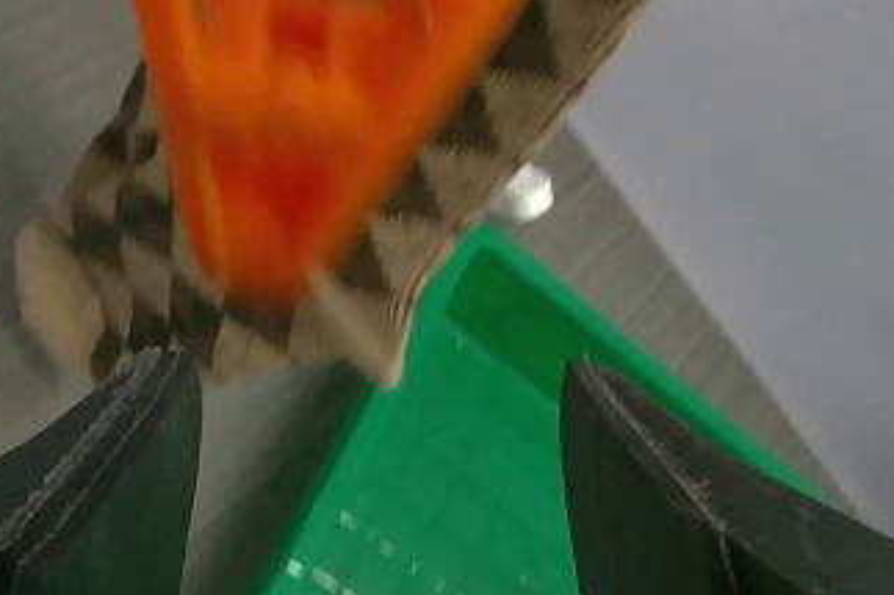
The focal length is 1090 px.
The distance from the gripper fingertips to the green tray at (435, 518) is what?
About 350 mm from the green tray at (435, 518).
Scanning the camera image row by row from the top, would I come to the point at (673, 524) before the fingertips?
No.
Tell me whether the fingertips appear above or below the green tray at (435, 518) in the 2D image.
In the 2D image, the fingertips are above the green tray at (435, 518).
